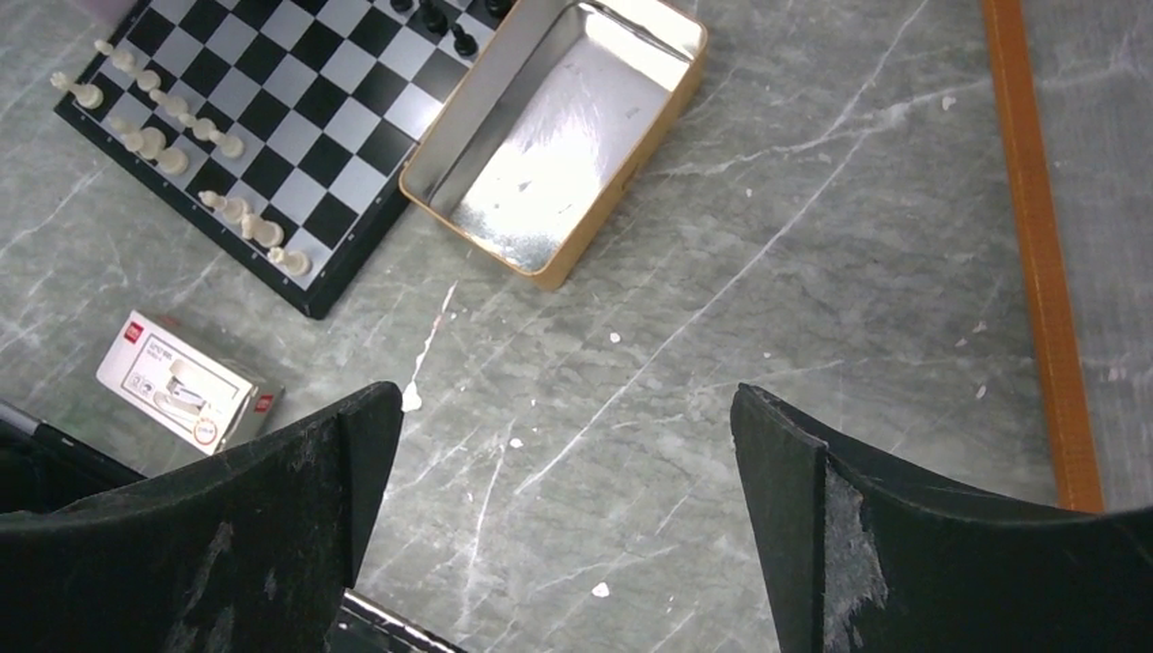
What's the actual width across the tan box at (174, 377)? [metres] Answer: 0.06
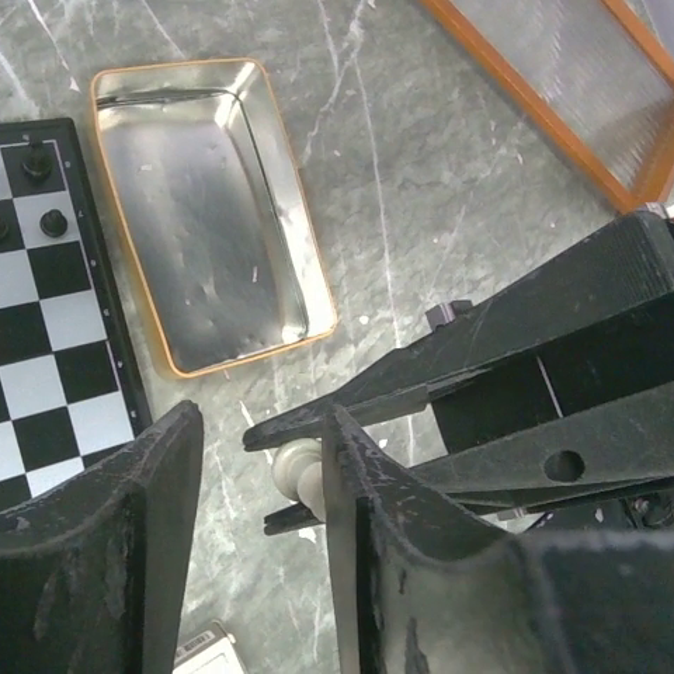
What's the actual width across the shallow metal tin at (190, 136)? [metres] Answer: 0.13
